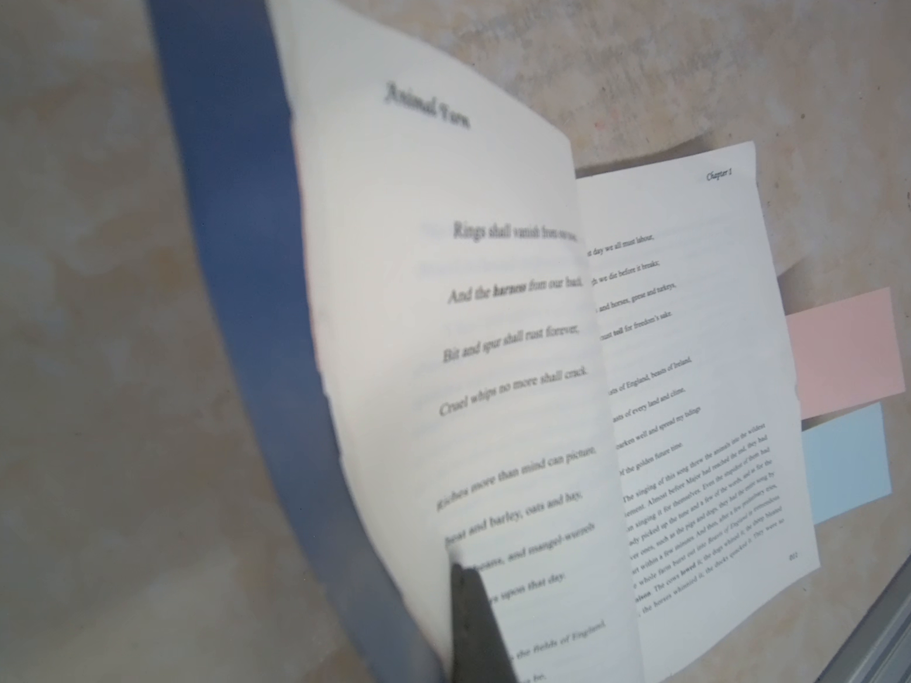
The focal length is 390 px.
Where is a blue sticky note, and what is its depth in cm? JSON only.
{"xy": [844, 445], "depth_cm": 22.2}
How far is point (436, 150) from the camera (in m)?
0.085
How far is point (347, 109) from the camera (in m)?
0.074
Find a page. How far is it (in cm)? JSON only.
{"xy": [696, 347], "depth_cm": 17.7}
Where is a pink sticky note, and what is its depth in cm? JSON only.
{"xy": [844, 335], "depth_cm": 22.1}
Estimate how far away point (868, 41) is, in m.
0.230
